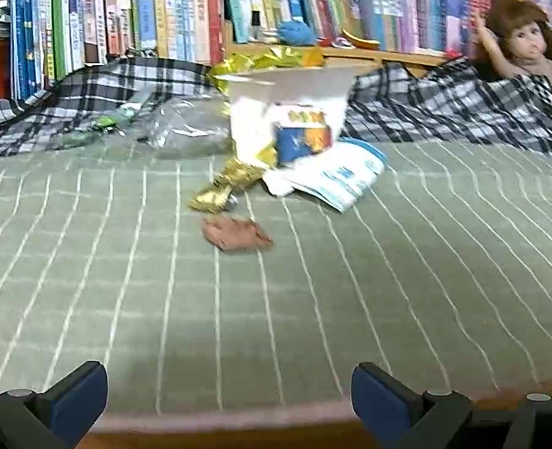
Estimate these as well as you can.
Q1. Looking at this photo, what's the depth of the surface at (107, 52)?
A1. approximately 68.2 cm

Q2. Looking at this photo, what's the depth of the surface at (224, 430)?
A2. approximately 20.1 cm

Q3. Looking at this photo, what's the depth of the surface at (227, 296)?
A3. approximately 27.9 cm

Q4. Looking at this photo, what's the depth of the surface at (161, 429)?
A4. approximately 19.6 cm

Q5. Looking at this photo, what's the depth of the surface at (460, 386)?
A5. approximately 21.9 cm

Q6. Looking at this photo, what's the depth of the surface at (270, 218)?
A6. approximately 36.5 cm

